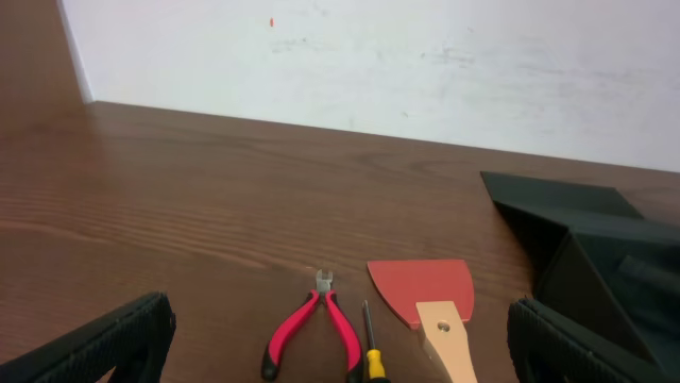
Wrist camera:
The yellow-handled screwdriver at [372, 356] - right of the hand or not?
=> yep
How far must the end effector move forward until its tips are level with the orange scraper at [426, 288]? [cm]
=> 17 cm
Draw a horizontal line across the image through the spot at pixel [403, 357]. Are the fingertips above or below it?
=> above
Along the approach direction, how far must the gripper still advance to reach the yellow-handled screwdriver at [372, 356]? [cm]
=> 10 cm
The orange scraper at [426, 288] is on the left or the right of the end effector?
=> right
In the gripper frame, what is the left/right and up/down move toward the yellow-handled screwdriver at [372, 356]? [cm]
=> right by 2 cm, then down by 15 cm
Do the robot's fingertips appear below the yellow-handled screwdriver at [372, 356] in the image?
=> nope
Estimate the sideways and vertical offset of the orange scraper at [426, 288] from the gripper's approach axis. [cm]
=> right by 7 cm, then down by 14 cm
